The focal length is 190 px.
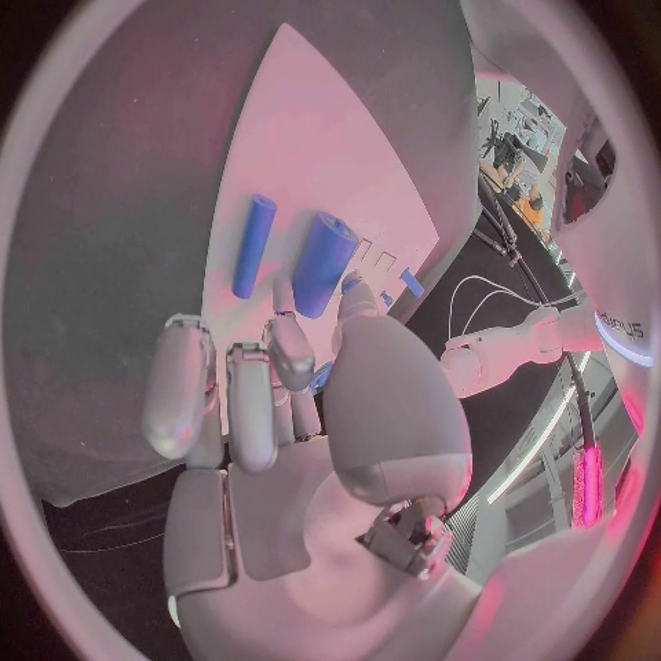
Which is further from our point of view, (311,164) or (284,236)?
(284,236)

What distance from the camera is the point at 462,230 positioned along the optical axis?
412 mm

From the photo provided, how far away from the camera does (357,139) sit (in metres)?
0.097

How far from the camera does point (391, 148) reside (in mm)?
114

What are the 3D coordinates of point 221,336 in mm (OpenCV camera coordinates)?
(-86, 5, 140)

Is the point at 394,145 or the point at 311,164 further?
the point at 394,145

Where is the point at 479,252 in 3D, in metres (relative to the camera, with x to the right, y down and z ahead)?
(0.625, -0.247, 0.560)

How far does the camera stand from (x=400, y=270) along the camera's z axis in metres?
0.279

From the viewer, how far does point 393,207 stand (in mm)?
164

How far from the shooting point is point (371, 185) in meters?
0.130

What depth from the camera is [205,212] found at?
0.079 m

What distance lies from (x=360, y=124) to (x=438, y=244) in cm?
33.6

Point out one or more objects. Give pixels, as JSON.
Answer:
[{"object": "thick blue cylinder", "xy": [324, 260]}]

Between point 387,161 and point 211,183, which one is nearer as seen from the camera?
point 211,183

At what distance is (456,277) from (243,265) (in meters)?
0.805

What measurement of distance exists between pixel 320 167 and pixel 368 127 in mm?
43

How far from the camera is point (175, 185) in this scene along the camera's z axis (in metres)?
0.060

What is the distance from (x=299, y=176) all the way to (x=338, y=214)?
0.145ft
